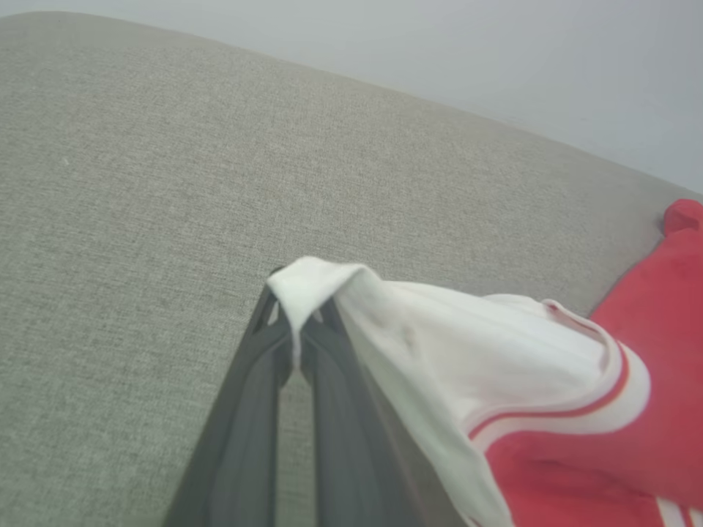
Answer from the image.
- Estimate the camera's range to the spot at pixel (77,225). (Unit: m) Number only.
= 0.158
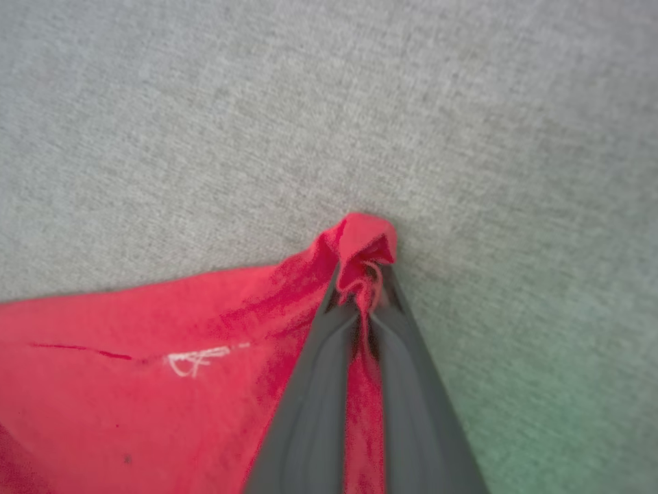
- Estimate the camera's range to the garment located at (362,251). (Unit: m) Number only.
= 0.086
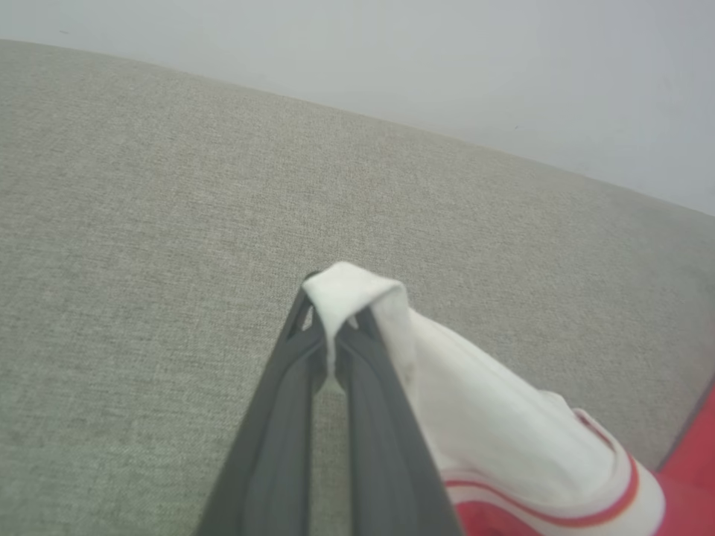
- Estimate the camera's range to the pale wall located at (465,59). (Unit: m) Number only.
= 0.504
